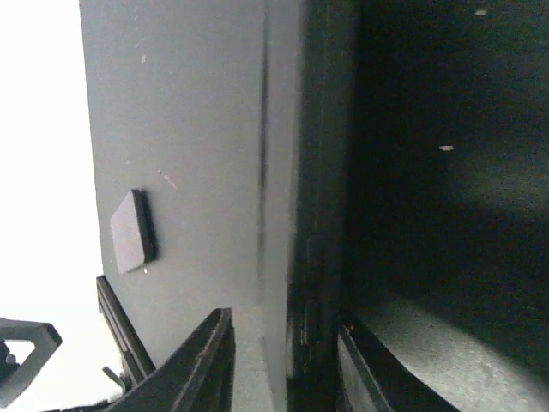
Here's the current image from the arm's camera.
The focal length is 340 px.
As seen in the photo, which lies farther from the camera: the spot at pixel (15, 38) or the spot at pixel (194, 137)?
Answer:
The spot at pixel (15, 38), I'd say.
